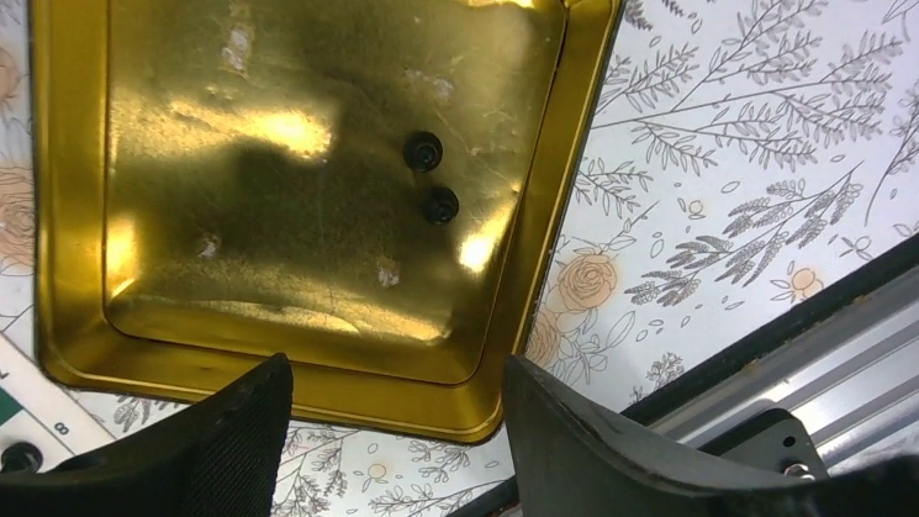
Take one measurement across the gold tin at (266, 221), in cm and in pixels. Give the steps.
True size: about 17.2 cm
Endpoints: (38, 221), (559, 221)
Size in the image = 559 - 38 = 521 px
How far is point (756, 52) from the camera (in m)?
0.213
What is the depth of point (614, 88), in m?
0.216
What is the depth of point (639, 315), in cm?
24.9
